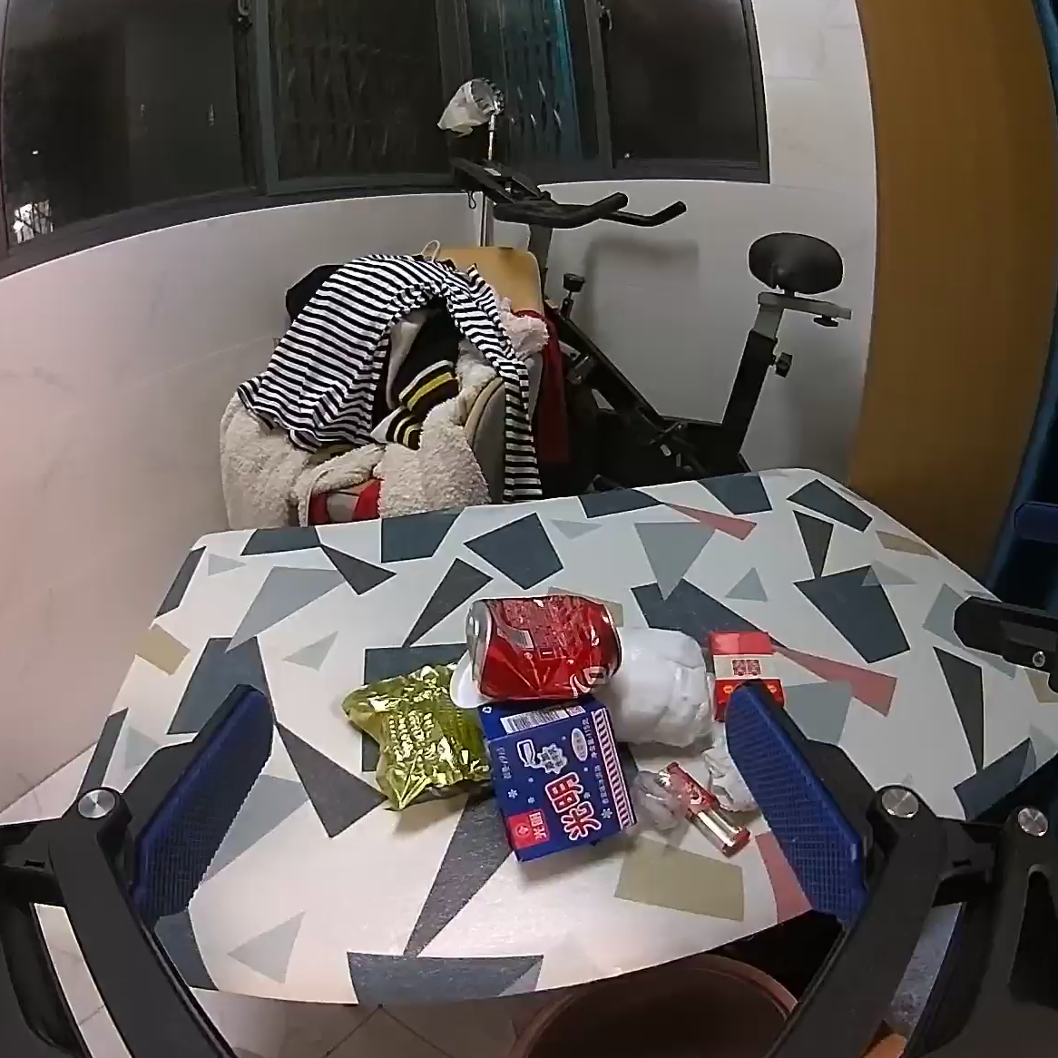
Q: If I tell someone standing where the camera is to look right of the red lighter to find the gold wrapper, is that correct advice?
A: no
Q: If the camera turned away from the red cigarette box near 741,661 by mistake, from which edge of the view would the red cigarette box near 741,661 leave, left or right?
A: right
